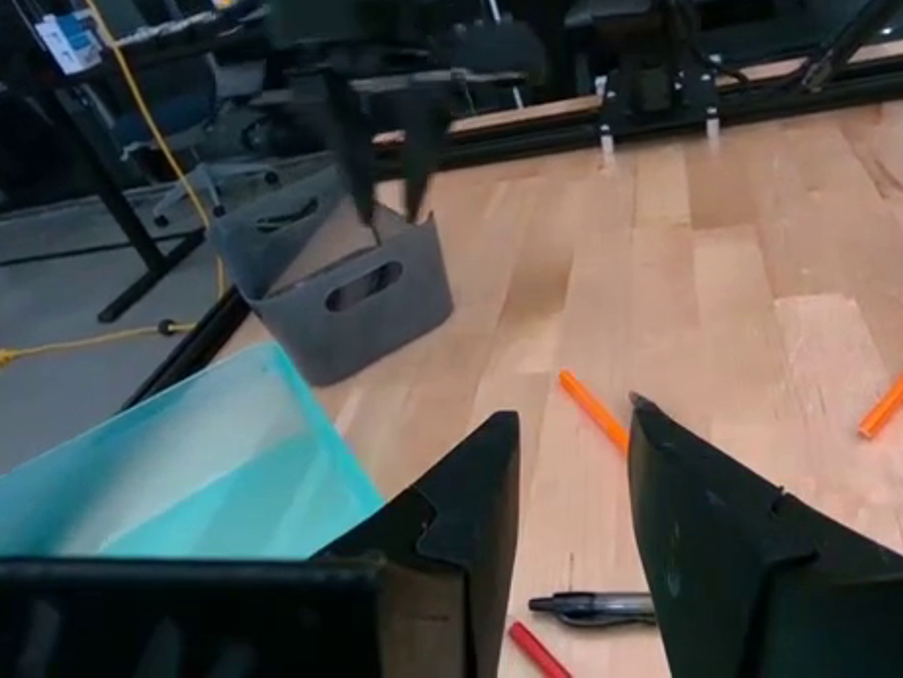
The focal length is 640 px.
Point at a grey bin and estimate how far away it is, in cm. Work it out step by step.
Pixel: (345, 292)
Edge pixels: (256, 311), (431, 220)
Size in the image = √((431 - 256)² + (311 - 220)²) = 197 px
True size ≈ 13.0 cm
Depth = focal length × true size / size in the image = 640 × 13.0 / 197 = 42.2 cm
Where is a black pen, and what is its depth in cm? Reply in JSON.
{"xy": [594, 610], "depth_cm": 26.6}
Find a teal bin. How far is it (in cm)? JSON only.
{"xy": [220, 475], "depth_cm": 40.1}
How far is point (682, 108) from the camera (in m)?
0.65
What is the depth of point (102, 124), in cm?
354.4
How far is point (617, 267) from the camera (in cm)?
48.7
